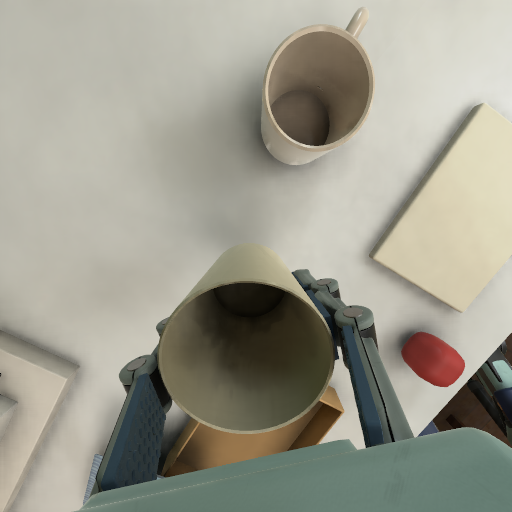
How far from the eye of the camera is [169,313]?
0.30 metres

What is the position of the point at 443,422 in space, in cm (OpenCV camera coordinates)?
(98.9, 87.8, 126.8)

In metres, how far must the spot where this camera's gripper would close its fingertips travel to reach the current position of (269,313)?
0.04

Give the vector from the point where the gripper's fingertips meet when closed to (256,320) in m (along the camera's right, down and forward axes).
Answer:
(0.004, 0.018, 0.036)

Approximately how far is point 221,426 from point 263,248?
11.3cm

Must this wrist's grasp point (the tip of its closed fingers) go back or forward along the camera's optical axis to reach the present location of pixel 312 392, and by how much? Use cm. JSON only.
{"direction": "back", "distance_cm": 5.5}

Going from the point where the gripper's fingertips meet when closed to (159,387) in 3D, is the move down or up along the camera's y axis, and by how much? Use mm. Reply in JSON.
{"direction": "down", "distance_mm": 24}

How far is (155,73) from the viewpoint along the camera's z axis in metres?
0.24

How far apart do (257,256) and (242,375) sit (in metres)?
0.07

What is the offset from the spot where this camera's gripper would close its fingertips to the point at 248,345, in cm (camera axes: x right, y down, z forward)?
(-0.2, 2.8, 0.5)

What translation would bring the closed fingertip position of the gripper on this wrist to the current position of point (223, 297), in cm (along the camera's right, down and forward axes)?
(-2.4, -0.1, 3.8)

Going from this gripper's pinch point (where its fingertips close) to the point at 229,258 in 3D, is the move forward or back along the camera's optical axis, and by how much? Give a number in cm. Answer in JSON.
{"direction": "back", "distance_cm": 2.3}

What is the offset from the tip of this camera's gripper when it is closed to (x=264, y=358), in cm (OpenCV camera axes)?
(0.9, 3.0, -1.0)

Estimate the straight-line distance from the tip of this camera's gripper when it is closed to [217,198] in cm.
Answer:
15.3

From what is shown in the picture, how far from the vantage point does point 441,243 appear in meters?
0.28

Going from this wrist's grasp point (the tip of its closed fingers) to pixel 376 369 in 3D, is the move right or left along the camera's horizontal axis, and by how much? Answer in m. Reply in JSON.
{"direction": "right", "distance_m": 0.045}

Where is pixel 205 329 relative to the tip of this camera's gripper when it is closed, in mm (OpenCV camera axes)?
(-30, 13, -5)

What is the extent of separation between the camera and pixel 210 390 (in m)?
0.13

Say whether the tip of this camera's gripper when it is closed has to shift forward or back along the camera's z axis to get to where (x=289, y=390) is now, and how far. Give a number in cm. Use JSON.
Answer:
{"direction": "back", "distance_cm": 4.2}

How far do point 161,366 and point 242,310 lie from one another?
0.11 m
